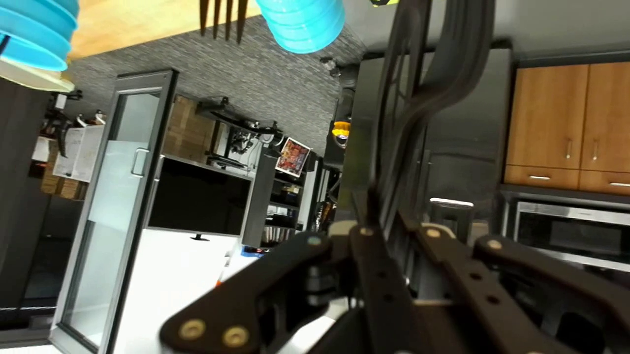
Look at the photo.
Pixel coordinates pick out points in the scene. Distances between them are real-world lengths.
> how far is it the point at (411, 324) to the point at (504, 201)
2.19 m
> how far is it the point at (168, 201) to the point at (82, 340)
1.33 m
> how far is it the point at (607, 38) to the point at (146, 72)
3.62 m
